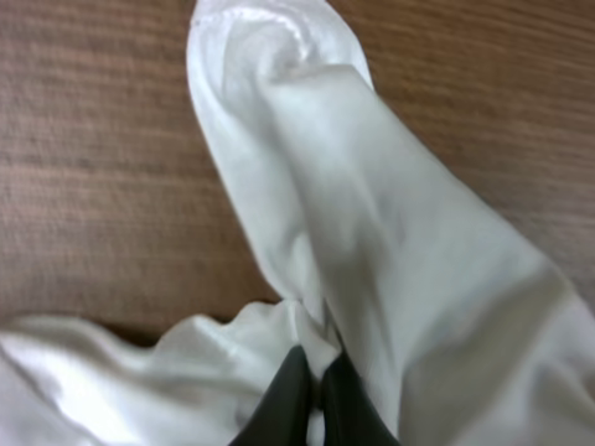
The z-distance from the camera to the sleeve near (332,186) is 9.6 centimeters.
Given point (502,25) and point (262,413), the farther one from the lens is point (502,25).
By my estimate, point (224,382) is 9.4 centimeters from the camera.
Point (341,74) is at a depth of 9.7 centimeters.
Measured from the camera, point (446,274) is 10.1 centimeters away.
The depth of point (321,94) is 9.6 centimeters.
The direct distance between the sleeve near (332,186) and point (502,25) works out to 7.1 centimeters.
